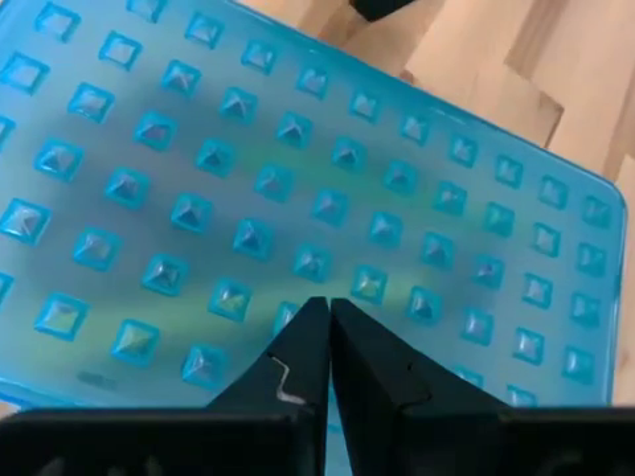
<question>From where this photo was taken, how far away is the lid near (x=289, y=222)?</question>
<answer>About 12 centimetres.</answer>
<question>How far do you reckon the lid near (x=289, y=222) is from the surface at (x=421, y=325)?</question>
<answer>About 5 centimetres.</answer>
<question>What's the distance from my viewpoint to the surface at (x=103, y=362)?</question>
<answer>About 10 centimetres.</answer>
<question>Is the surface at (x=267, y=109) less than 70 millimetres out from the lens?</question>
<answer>Nope.</answer>
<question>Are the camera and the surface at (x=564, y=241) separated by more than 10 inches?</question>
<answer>Nope.</answer>
